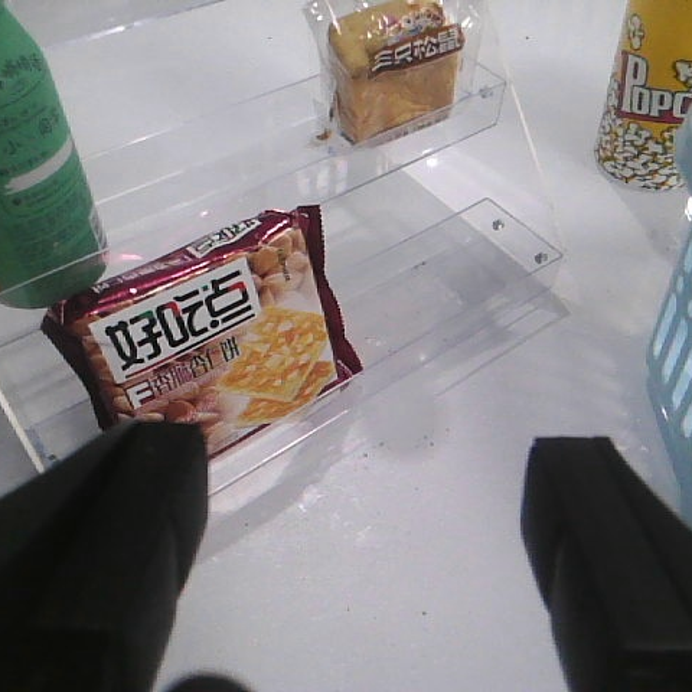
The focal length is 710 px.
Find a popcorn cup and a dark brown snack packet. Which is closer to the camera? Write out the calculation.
Popcorn cup: pixel (679, 46), depth ≈ 49.4 cm
Dark brown snack packet: pixel (221, 338), depth ≈ 36.0 cm
Compare the depths: 36.0 < 49.4
Answer: dark brown snack packet
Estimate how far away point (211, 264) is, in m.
0.346
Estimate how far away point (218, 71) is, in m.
0.702
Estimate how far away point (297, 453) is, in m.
0.419
